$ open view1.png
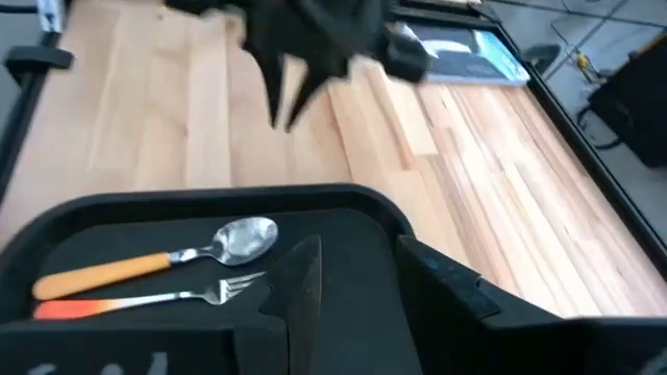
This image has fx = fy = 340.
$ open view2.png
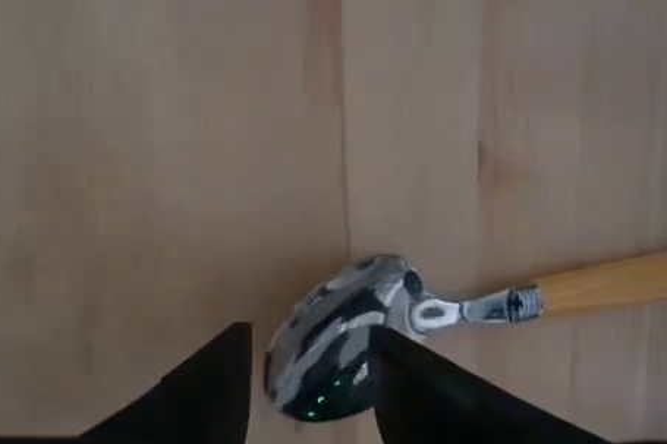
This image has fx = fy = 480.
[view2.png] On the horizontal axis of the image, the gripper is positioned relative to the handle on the left.
